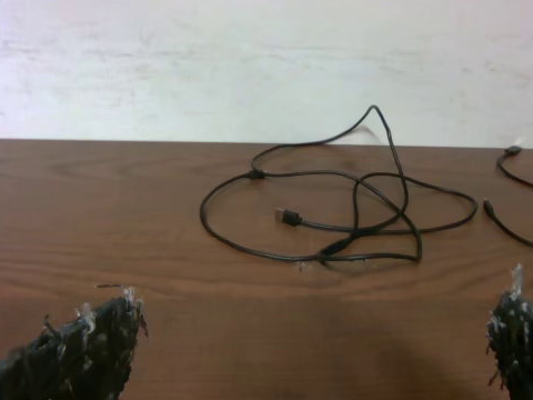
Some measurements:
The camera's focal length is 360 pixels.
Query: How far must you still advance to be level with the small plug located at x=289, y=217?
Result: Approx. 0.298 m
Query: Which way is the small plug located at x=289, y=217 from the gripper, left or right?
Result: Left
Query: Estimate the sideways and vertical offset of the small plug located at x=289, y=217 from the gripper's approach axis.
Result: 0.019 m to the left, 0.121 m down
